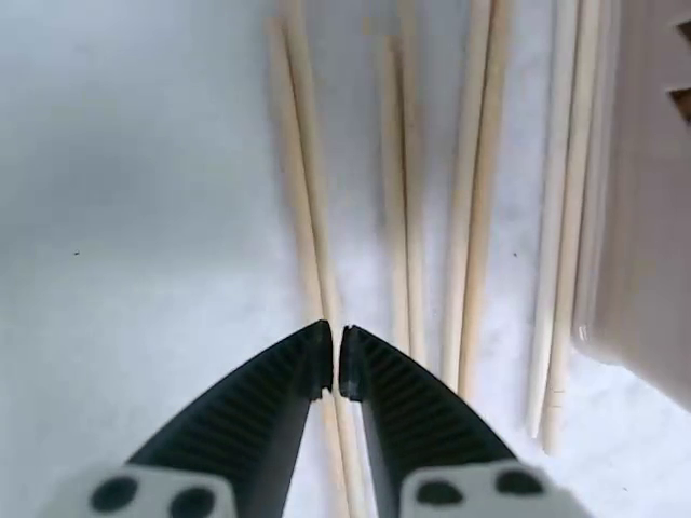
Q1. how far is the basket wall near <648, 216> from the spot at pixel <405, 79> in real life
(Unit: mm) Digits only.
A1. 86

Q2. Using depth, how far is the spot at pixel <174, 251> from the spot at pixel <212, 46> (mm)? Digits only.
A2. 62

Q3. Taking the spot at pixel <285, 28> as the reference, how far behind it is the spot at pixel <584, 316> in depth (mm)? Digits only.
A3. 31

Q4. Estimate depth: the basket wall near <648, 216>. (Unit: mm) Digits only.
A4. 152

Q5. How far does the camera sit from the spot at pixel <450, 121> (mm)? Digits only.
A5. 155

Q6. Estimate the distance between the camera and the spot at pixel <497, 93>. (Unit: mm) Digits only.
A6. 154

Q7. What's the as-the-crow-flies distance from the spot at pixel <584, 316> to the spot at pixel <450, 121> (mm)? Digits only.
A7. 85

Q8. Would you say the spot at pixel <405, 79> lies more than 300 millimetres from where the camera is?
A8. No

